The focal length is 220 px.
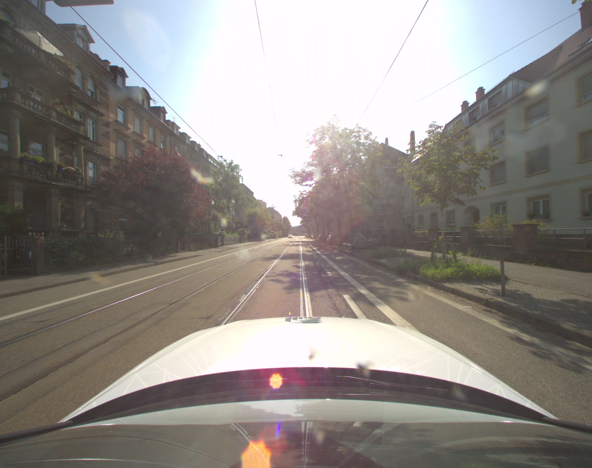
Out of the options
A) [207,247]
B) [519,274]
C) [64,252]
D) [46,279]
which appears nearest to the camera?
[519,274]

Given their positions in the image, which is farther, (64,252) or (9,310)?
(64,252)

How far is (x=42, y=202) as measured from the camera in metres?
14.7

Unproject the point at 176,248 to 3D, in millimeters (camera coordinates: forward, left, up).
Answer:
(19654, 10938, -1349)

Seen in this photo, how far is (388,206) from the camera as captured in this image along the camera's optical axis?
3266cm

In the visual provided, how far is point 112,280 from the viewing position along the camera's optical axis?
8.23m

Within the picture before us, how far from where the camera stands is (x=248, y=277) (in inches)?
312

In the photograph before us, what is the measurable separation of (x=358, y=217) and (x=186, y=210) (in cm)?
2441

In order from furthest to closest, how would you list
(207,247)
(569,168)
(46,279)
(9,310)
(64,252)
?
(207,247), (569,168), (64,252), (46,279), (9,310)

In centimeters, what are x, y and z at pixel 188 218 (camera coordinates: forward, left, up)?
(2038, 1032, 126)

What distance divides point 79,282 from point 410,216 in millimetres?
31976

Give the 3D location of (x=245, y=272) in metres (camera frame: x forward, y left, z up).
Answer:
(8.85, 2.19, -1.59)

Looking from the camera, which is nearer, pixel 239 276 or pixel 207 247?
pixel 239 276

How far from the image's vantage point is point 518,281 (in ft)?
20.1

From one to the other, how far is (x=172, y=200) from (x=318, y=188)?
59.8 ft

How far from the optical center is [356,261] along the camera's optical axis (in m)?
12.6

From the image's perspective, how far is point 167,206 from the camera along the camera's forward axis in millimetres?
16878

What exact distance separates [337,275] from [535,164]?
16.3 meters

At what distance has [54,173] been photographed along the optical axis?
532 inches

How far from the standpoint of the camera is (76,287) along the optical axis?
7.24m

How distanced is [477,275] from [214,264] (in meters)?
11.3

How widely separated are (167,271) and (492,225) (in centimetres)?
1576

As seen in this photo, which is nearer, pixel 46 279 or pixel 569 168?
pixel 46 279
